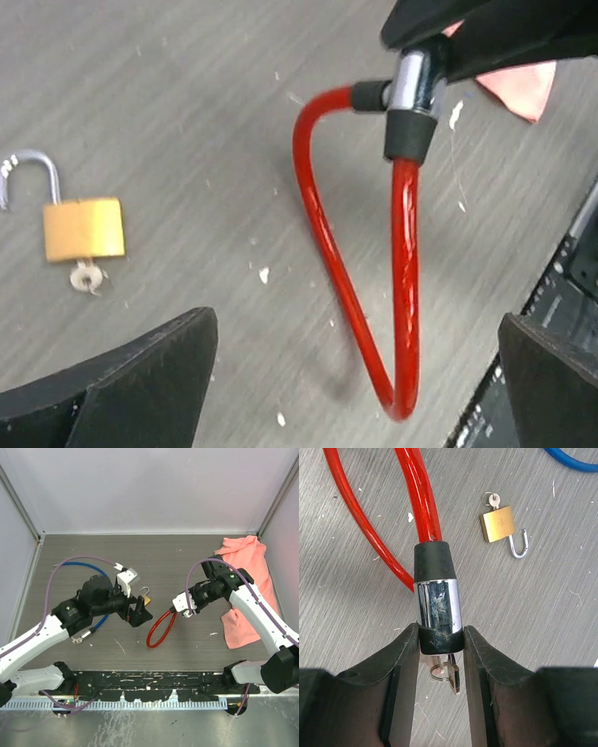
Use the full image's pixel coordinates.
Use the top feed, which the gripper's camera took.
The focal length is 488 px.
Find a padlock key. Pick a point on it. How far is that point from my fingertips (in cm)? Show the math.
Where the fingertips would meet: at (356, 320), depth ≈ 14.9 cm
Padlock key: at (86, 278), depth ≈ 32.7 cm
Forward = object depth - fingertip depth = 32.7 - 14.9 = 17.8 cm
Right of the fingertips ≈ -18.5 cm
Down from the fingertips ≈ -0.8 cm
Straight-line distance = √(forward² + right² + down²) = √(17.8² + (-18.5)² + (-0.8)²) = 25.7 cm
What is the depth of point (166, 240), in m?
0.35
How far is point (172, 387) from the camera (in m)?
0.12
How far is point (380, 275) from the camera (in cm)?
39.7
